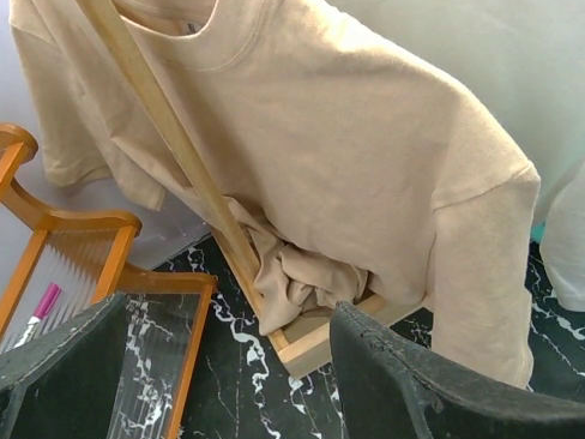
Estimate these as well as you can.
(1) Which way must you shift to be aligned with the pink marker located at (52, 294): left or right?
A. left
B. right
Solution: A.
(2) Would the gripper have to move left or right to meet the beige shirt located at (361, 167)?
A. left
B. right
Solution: B.
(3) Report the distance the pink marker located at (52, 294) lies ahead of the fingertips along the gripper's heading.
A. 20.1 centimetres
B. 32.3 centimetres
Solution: A.
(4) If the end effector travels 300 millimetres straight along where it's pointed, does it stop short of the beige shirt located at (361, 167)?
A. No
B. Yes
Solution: A.
